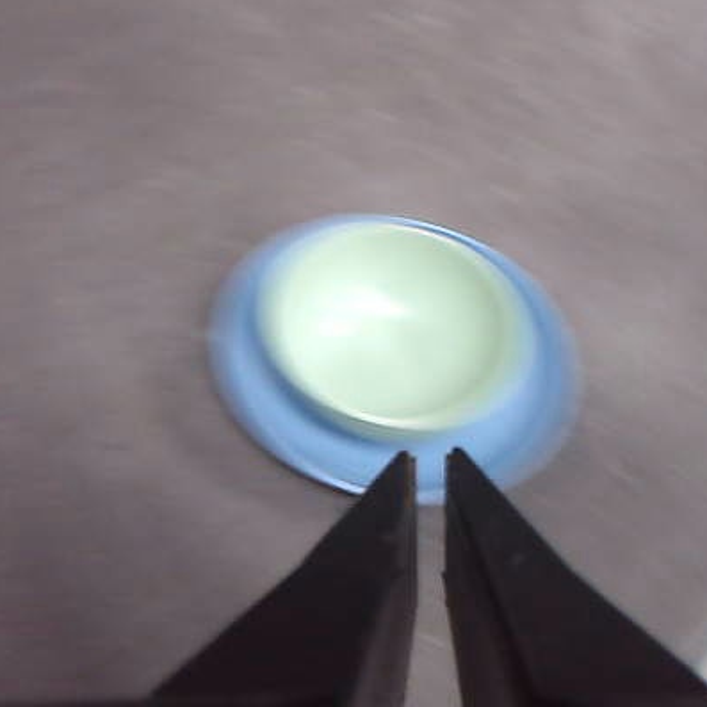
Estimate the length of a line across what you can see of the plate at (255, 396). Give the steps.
Actual size ≈ 22.1 cm
Opposite edges: (211, 329), (573, 387)
Size in the image = √((573 - 211)² + (387 - 329)²) = 367 px
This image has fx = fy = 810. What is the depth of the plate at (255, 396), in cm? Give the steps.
Depth = focal length × actual size / size in the image = 810 × 22.1 / 367 = 48.8 cm
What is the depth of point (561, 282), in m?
0.55
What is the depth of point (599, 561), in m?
0.42
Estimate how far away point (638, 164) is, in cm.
65.6
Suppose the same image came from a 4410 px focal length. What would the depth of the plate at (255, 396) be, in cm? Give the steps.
Depth = focal length × actual size / size in the image = 4410 × 22.1 / 367 = 265.6 cm
